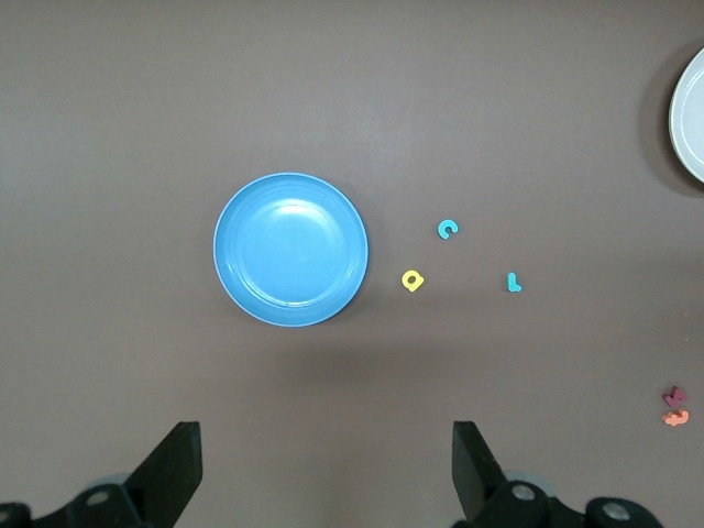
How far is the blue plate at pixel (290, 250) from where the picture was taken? around 22.0 in
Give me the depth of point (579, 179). around 21.3 in
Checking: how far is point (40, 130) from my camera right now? around 21.7 in
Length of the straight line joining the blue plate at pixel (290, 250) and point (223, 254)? around 3.4 in
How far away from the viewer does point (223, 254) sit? around 21.8 in
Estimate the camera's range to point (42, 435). around 24.4 in
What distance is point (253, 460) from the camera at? around 24.2 in
